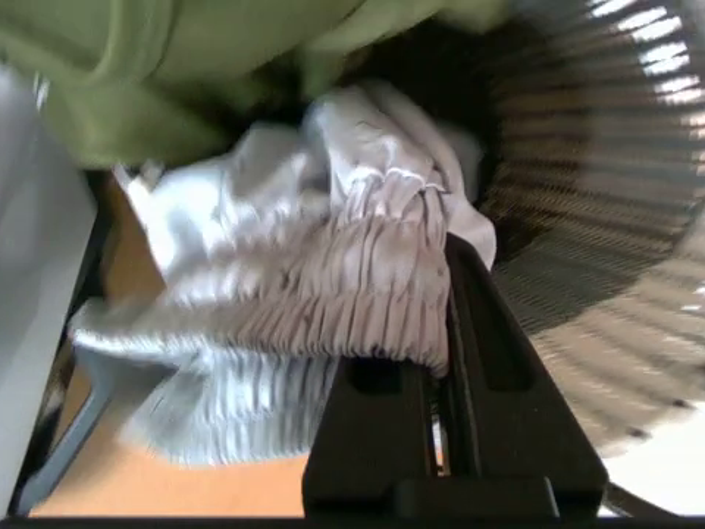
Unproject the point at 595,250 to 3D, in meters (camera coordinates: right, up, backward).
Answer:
(0.280, 0.016, -0.531)

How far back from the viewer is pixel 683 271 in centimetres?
45.2

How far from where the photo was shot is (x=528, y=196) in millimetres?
617

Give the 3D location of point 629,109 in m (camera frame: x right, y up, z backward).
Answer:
(0.295, 0.165, -0.486)

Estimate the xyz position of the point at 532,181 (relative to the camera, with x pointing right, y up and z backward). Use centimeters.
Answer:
(23.6, 10.9, -61.2)

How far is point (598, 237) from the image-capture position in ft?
1.76

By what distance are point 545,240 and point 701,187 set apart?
0.18m

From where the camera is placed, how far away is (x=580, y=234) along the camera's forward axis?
55.4cm

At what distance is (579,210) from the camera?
1.841 ft

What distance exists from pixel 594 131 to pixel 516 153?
107mm

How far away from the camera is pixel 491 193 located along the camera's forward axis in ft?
2.16

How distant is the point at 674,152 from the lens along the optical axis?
0.47 meters

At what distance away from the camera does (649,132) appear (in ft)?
1.58

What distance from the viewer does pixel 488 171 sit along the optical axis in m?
0.65
